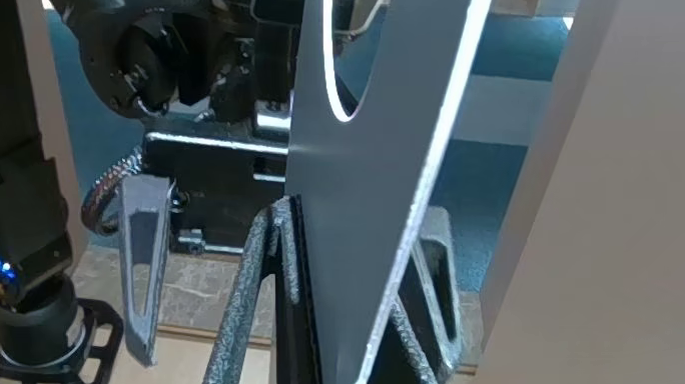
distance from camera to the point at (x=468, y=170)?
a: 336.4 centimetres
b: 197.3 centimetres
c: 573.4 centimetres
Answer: b
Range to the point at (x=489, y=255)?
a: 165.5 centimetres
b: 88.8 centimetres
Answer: a
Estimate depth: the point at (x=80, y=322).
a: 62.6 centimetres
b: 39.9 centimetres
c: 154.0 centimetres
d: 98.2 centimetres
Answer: a
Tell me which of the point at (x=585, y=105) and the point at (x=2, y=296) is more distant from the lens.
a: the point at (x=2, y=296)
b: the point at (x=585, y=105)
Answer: b
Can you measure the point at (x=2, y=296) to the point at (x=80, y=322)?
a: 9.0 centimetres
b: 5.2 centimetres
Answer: a
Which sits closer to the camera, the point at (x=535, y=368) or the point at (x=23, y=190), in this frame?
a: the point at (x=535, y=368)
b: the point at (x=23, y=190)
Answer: b
